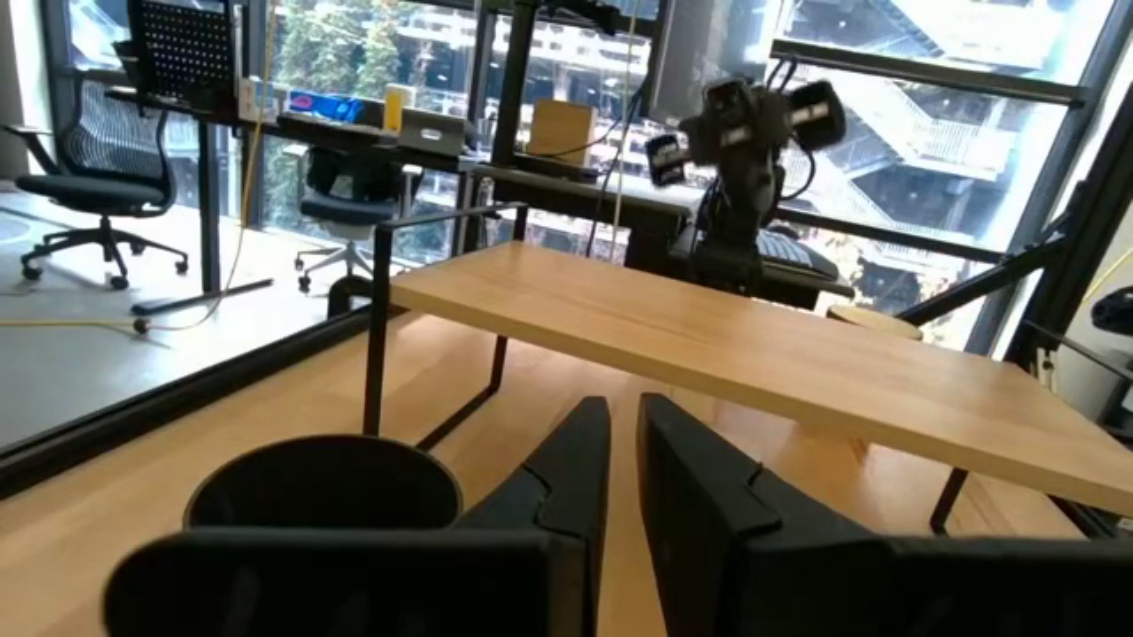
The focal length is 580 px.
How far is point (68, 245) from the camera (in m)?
2.598
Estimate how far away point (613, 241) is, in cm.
114.9
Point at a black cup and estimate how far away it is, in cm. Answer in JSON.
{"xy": [324, 480], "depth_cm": 20.2}
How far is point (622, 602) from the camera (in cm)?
33.2
